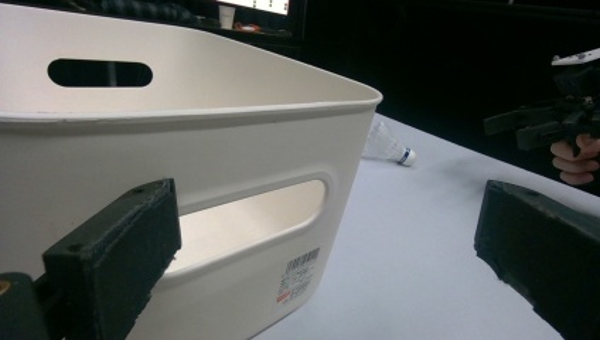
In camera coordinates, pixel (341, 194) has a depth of 17.9 centimetres.
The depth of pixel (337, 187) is 17.1 centimetres.
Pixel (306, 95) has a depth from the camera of 21.8 centimetres.
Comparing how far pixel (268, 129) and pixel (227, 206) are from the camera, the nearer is pixel (268, 129).
